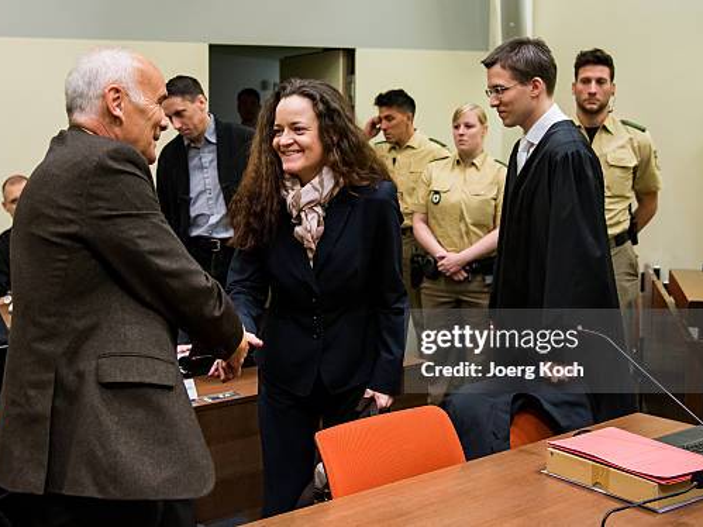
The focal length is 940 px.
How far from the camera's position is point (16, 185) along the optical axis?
15.2 feet

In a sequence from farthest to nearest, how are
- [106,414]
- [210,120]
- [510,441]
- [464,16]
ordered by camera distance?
[464,16] > [210,120] > [510,441] > [106,414]

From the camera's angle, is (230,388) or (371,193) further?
(230,388)

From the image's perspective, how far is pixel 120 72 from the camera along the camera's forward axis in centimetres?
181

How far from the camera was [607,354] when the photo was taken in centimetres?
288

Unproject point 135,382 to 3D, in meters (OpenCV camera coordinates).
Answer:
(-0.39, 0.21, 1.68)

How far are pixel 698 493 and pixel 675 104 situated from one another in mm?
4949

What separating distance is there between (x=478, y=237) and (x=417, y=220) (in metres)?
0.39

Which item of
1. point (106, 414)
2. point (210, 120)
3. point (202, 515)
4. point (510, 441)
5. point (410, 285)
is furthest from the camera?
point (410, 285)

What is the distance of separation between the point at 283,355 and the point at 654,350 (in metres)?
2.83

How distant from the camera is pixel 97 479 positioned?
1.68 m

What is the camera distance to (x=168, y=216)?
449 cm

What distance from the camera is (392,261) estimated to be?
2.65 metres

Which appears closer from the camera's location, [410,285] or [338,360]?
[338,360]

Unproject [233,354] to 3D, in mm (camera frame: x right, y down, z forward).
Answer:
(-254, 195, 2014)

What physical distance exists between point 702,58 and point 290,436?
4845mm

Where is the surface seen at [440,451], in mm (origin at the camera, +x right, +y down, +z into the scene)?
(223, 474, 2374)

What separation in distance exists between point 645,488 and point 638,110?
16.7 ft

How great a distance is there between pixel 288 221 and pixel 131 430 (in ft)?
3.60

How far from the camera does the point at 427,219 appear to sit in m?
5.19

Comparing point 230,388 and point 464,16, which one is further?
point 464,16

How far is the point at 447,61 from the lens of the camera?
6.90 m

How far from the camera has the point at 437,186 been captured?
5.10m
